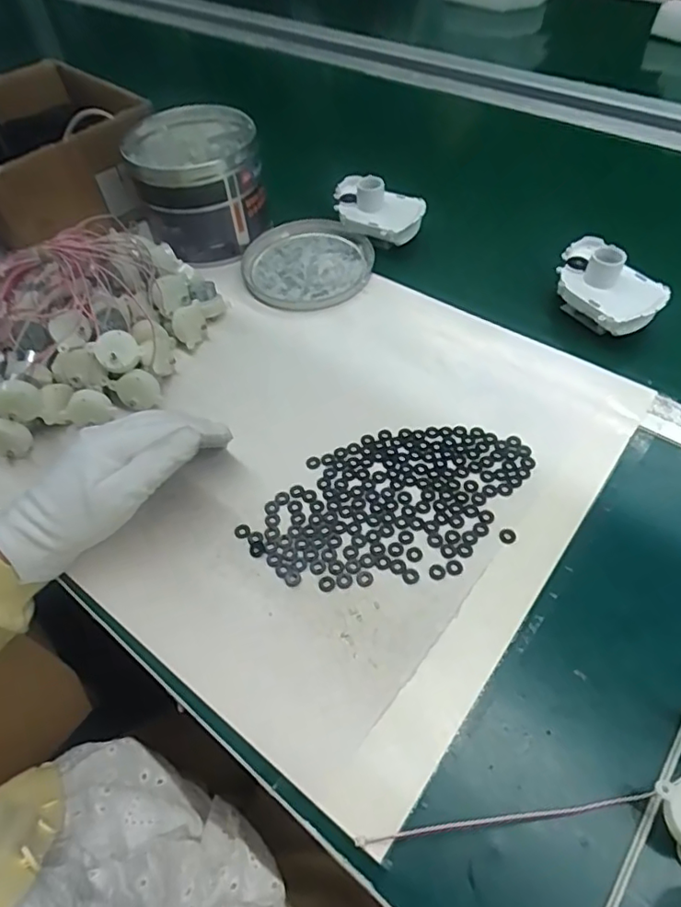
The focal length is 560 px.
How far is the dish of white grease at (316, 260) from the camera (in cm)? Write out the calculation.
Endpoints: (240, 265), (373, 265)
True size ≈ 13.7 cm
Apparent size = 373 - 240 = 133 px
Distance from the camera = focal length * true size / apparent size = 560 * 13.7 / 133 = 57.7 cm
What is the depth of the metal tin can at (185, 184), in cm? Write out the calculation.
Endpoints: (194, 104), (194, 264)
True size ≈ 16.8 cm
Apparent size = 264 - 104 = 160 px
Distance from the camera = focal length * true size / apparent size = 560 * 16.8 / 160 = 58.8 cm
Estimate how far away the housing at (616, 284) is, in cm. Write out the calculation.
Endpoints: (562, 253), (649, 323)
True size ≈ 9.8 cm
Apparent size = sqrt((649 - 562)^2 + (323 - 253)^2) = 112 px
Distance from the camera = focal length * true size / apparent size = 560 * 9.8 / 112 = 49.0 cm
